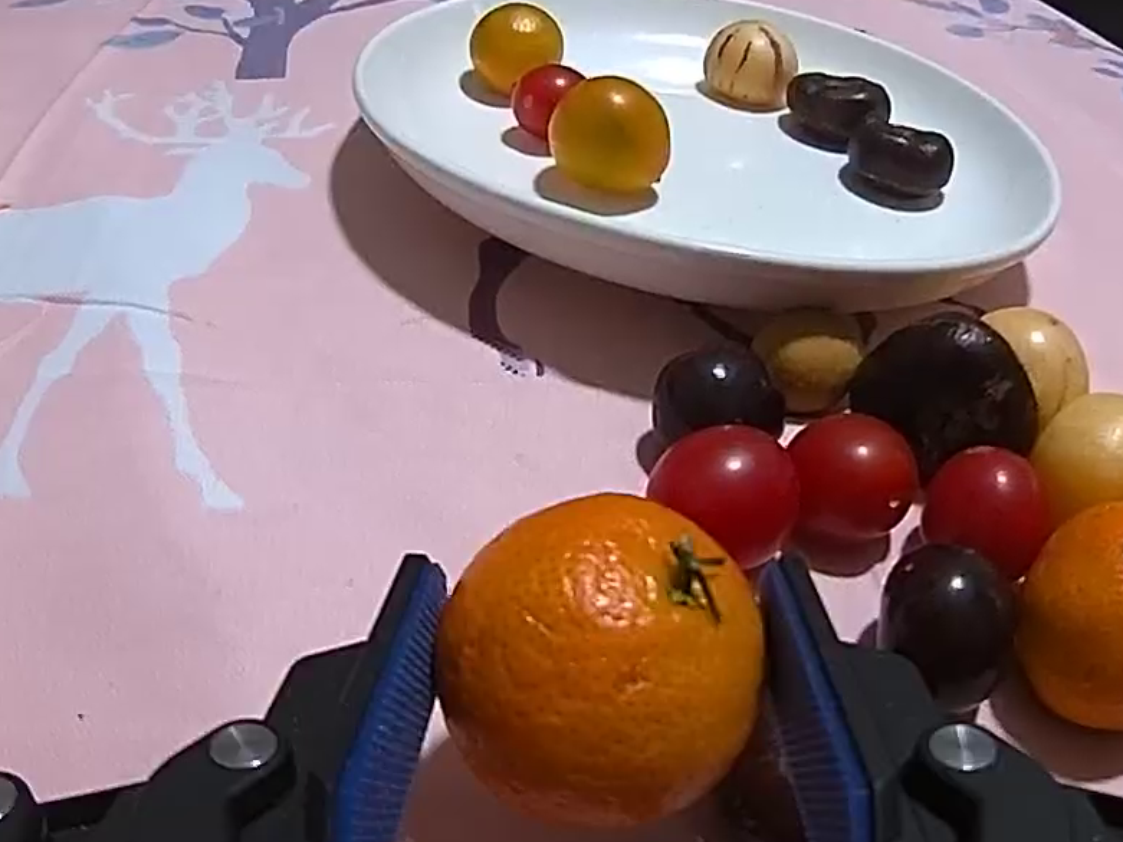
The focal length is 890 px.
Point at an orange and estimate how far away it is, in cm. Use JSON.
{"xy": [597, 658], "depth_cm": 9.9}
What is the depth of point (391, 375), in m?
0.219
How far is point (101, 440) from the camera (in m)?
0.184
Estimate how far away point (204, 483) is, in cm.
18.0
